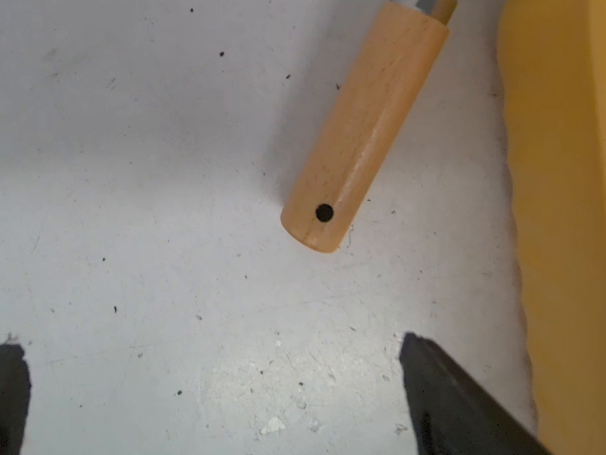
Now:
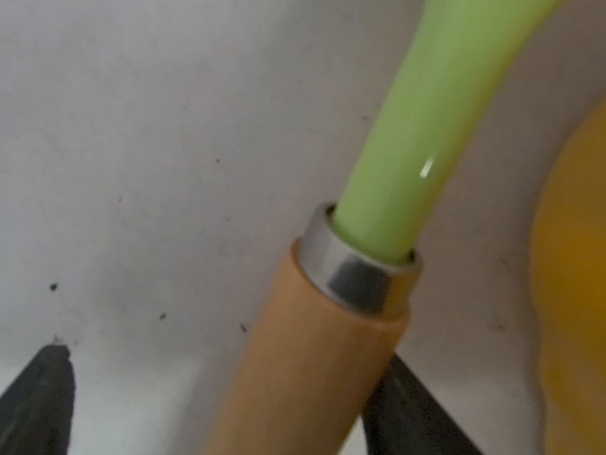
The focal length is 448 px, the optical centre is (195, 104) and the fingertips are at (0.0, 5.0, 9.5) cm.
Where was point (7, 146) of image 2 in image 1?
out of view
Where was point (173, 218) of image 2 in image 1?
[301, 14]
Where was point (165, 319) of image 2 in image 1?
[289, 78]
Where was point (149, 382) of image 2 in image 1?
[273, 119]
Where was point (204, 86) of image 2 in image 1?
out of view
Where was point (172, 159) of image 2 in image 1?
out of view
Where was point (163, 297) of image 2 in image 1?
[289, 64]
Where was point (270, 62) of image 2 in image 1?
out of view
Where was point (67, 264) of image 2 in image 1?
[232, 39]
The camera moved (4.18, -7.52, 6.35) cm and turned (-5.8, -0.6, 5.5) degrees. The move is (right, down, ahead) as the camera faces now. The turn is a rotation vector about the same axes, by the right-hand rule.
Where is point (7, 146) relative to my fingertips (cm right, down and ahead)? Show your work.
Match in image 1: out of view, so can't triangulate
Depth ~ 9.9 cm
Right of the camera = (x - centre x) * depth / focal length = (7 - 195) * 9.9 / 448 = -4.2 cm
Down from the camera = (y - centre y) * depth / focal length = (146 - 104) * 9.9 / 448 = 0.9 cm
Offset = (right, down, depth) - fingertips = (-4.2, 0.9, 9.9) - (0.0, 5.0, 9.5) = (-4.2, -4.1, 0.4) cm
If I closed now, would that point be between the fingertips? no
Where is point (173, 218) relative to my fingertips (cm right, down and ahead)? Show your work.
Match in image 1: (301, 14)
Lens distortion: small
Corrected for the turn = (301, 14) rotated by (5.8, 0.6, -5.5) degrees = (297, -45)
Shift in y = -45 - 218 = -263 px
Pixels from centre = -45 - 104 = -149 px
Depth = (focal length * move down - pixels from centre * move ahead) / shift = (448 * (-7.52) - (-149) * 6.35) / (-263) = (-3368.96 - (-946.15)) / (-263) = -2422.81 / (-263) = 9.2 cm
Right of the camera = (x - centre x) * depth / focal length = (173 - 195) * 9.2 / 448 = -0.5 cm
Down from the camera = (y - centre y) * depth / focal length = (218 - 104) * 9.2 / 448 = 2.3 cm
Offset = (right, down, depth) - fingertips = (-0.5, 2.3, 9.2) - (0.0, 5.0, 9.5) = (-0.5, -2.7, -0.3) cm
If I closed now, would that point be between the fingertips? no
